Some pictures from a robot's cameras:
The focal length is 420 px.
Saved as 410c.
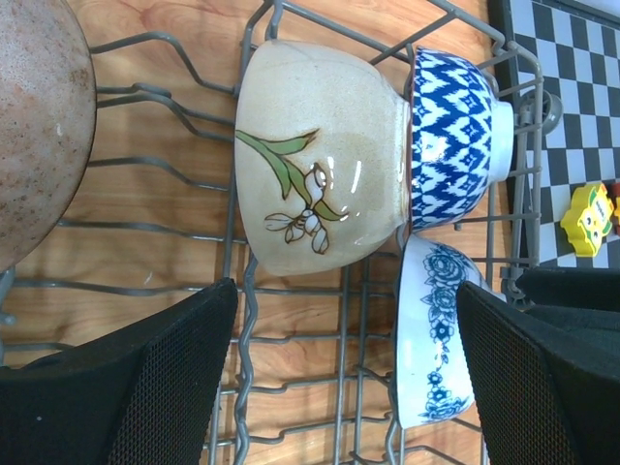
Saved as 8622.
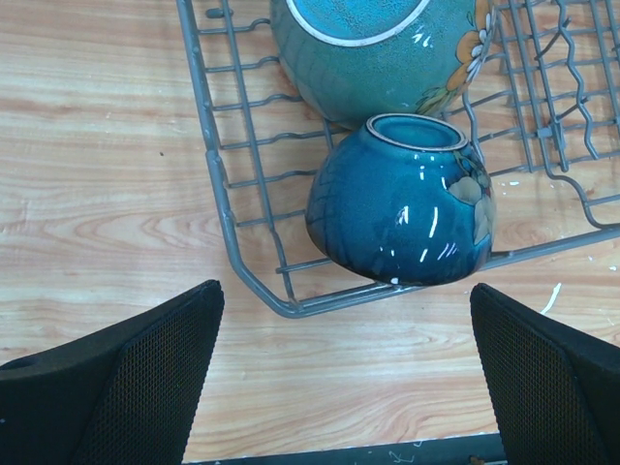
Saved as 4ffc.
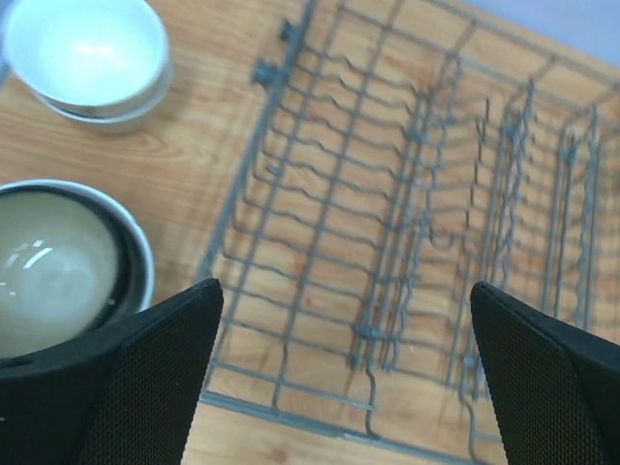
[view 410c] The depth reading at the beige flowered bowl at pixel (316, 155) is 16 cm.
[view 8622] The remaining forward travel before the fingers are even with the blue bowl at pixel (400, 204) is 7 cm.
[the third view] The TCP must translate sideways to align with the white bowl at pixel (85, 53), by 24 cm left.
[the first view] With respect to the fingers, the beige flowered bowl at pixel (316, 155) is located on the left.
